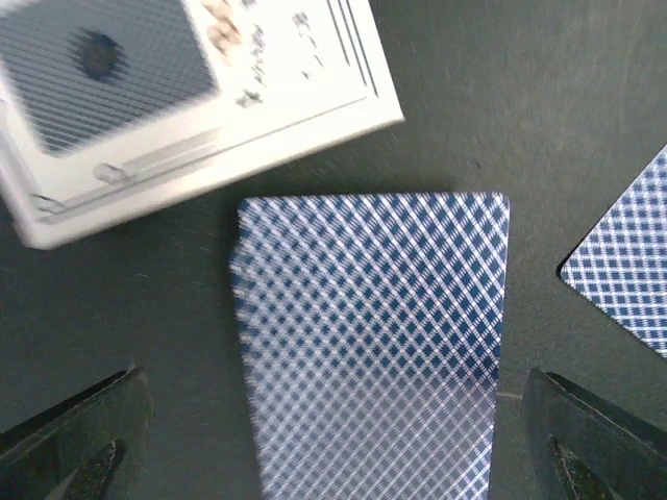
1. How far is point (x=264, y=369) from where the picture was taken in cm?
10.7 cm
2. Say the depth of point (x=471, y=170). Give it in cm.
10.8 cm
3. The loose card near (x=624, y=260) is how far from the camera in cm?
11.4 cm
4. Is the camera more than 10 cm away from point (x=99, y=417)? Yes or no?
No
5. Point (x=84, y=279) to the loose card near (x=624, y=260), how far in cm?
15.2 cm
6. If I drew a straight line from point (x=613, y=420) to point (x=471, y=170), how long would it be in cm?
6.5 cm
